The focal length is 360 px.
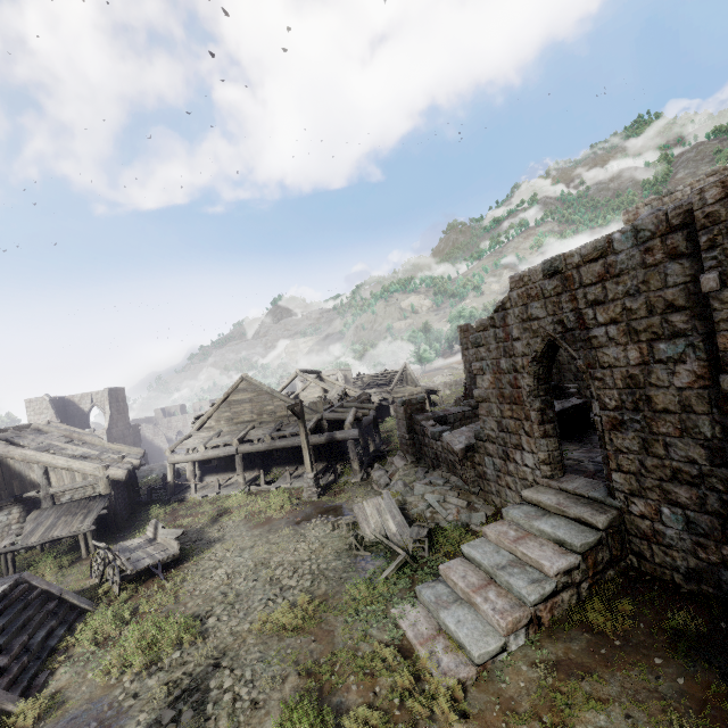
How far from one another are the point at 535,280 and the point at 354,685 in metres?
9.93

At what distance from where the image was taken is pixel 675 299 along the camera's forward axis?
22.0 feet

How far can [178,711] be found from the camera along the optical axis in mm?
6938

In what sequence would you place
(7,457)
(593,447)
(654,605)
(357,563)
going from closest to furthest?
(654,605) → (357,563) → (593,447) → (7,457)

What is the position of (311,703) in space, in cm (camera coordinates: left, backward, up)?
(97, -668, -623)

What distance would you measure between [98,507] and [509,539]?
17.4m

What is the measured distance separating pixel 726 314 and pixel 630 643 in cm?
593

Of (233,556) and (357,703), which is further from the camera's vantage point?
(233,556)

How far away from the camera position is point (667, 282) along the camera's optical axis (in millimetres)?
6773

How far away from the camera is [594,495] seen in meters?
8.87

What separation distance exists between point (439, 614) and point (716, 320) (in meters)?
7.70

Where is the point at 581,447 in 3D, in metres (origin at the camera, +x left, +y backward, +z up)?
(-7.66, -12.80, -2.94)

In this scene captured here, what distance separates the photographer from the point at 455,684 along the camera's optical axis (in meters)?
6.52

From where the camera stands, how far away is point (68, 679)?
8258 mm

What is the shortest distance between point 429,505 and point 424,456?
4.08 meters

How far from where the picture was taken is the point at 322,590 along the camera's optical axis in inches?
394

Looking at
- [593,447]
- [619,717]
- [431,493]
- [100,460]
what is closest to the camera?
[619,717]

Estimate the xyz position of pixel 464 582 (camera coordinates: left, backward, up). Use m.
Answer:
(-2.34, -8.45, -5.08)

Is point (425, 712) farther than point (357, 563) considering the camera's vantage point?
No

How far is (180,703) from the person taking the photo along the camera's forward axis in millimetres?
7074

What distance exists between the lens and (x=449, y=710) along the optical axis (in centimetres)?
629

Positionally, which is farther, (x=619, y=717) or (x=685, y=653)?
(x=685, y=653)

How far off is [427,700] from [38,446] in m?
21.2
